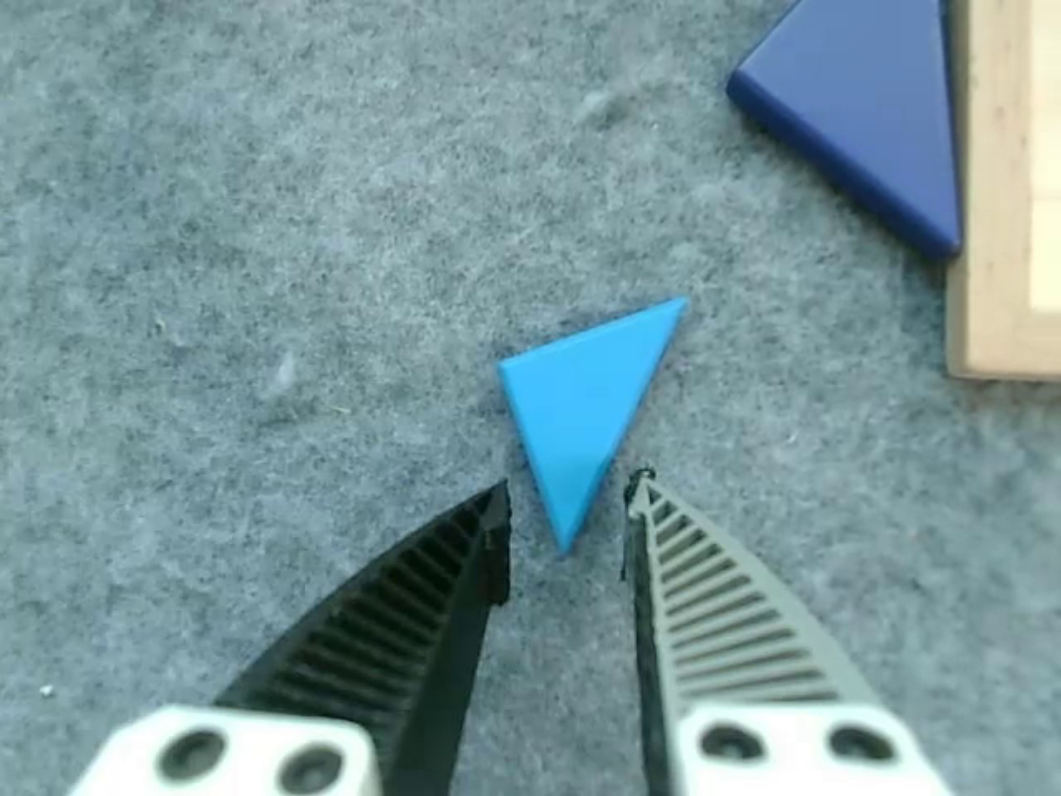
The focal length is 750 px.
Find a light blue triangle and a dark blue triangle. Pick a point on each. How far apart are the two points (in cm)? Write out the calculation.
Light blue triangle: at (576, 388), depth: about 12.8 cm
Dark blue triangle: at (846, 82), depth: about 12.4 cm
Gap across the image: about 6.7 cm
Depth gap = 12.8 - 12.4 = 0.4 cm
Straight-line distance = sqrt(gap across the image^2 + depth gap^2) = sqrt(6.7^2 + 0.4^2) = 6.7 cm
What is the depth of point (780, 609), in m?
0.09
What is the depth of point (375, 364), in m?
0.14
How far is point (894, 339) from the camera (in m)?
0.13
